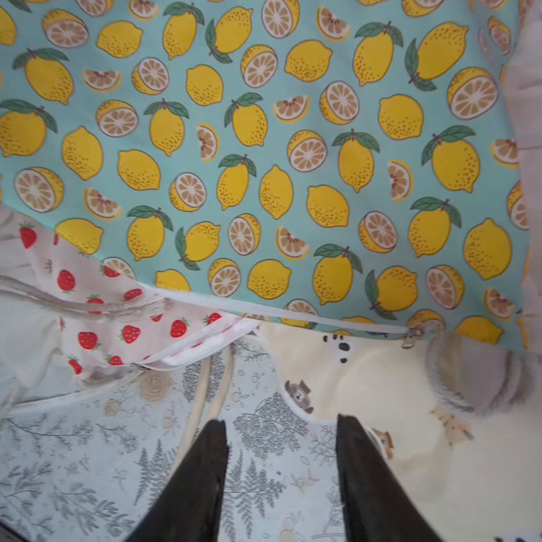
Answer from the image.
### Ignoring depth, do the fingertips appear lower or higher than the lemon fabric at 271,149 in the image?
lower

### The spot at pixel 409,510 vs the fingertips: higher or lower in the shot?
lower

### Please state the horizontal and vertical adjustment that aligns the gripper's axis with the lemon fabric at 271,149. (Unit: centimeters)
left by 0.6 cm and up by 6.8 cm

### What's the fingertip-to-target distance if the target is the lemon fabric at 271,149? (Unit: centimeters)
approx 13.2 cm

